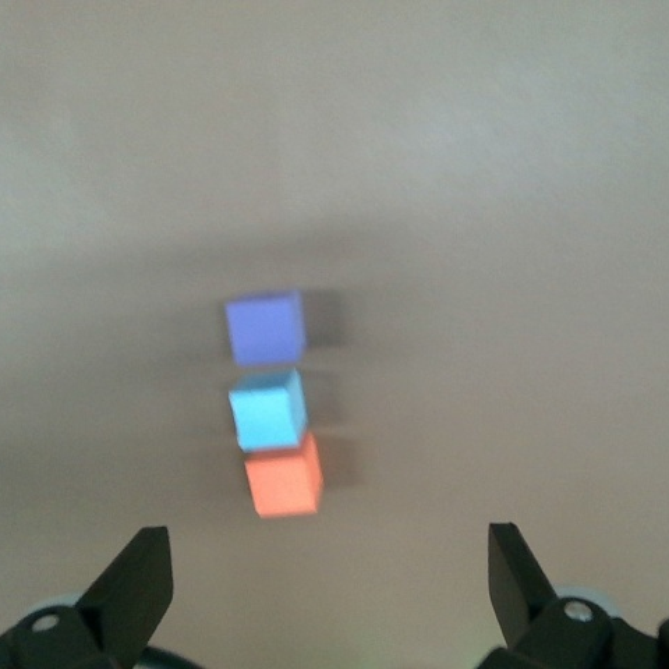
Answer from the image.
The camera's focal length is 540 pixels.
Right now, the orange block seen at (283, 477) is 0.414 meters from the gripper tips.
Right now, the blue block seen at (268, 403) is 0.381 meters from the gripper tips.
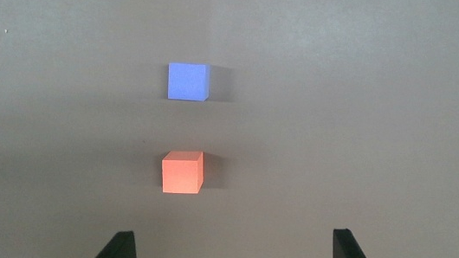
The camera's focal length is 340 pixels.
Right now, the orange block seen at (182, 166) is 0.439 meters from the gripper tips.
Right now, the blue block seen at (188, 78) is 0.426 meters from the gripper tips.
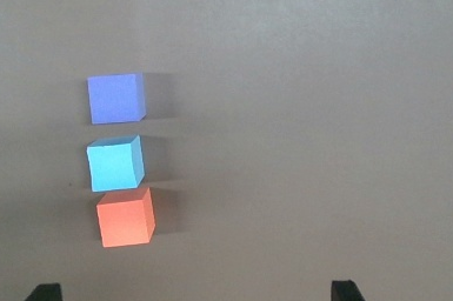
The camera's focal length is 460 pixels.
Right now, the blue block seen at (115, 160) is 0.445 meters from the gripper tips.
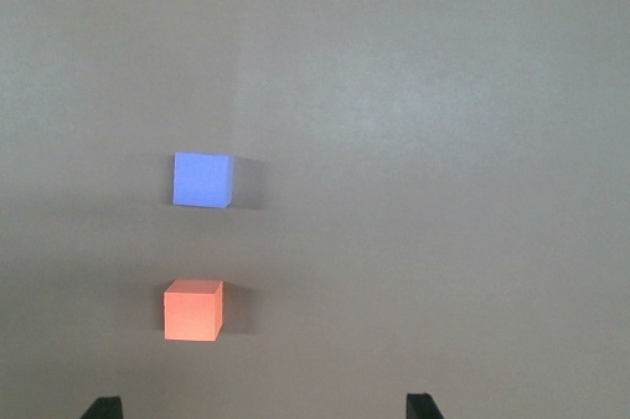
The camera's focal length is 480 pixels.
Right now, the orange block seen at (192, 301) is 0.435 meters from the gripper tips.
